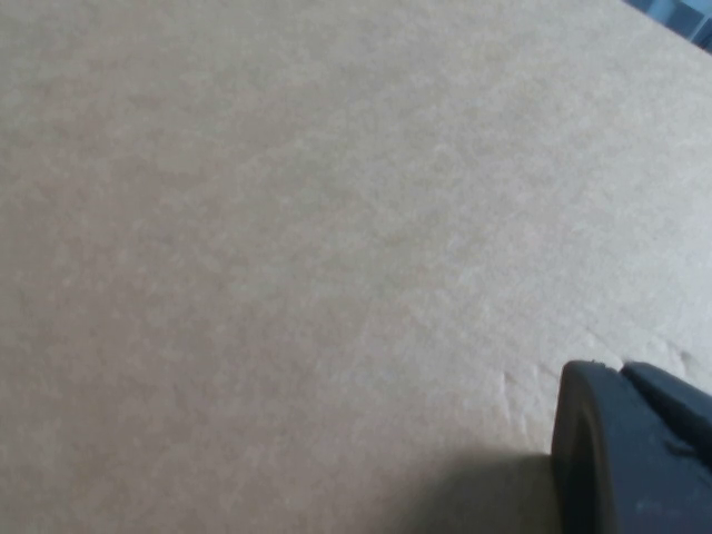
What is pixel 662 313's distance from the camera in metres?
0.155

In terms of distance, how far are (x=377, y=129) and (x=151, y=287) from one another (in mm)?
73

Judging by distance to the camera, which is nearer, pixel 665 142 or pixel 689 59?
pixel 665 142

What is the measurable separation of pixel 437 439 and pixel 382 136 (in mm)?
80

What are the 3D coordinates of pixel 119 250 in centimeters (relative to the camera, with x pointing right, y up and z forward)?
(-4.4, 0.5, 13.0)

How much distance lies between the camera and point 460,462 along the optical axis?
0.394 ft

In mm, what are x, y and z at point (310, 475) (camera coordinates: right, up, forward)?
(-6, -33, 112)

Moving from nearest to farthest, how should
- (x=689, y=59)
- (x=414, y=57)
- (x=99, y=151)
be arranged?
(x=99, y=151) → (x=414, y=57) → (x=689, y=59)

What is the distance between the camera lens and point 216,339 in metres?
0.123

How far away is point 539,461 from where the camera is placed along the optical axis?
12.4 centimetres

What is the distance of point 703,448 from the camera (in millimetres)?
86

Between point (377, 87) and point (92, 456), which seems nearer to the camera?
point (92, 456)

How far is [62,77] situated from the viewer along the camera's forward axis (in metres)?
0.154

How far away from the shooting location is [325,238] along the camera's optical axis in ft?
0.472

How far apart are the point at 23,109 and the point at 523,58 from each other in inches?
5.52

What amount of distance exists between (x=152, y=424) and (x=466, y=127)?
0.370 ft

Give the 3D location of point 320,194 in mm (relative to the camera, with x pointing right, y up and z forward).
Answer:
(-6, 18, 151)

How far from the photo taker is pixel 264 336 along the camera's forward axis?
0.412 feet

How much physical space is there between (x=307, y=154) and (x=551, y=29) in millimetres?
110

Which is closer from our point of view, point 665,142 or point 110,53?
point 110,53

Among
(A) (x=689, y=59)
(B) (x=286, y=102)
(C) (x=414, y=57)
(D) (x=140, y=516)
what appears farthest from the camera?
(A) (x=689, y=59)

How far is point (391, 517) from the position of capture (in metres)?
0.111

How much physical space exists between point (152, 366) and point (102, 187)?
0.140 ft
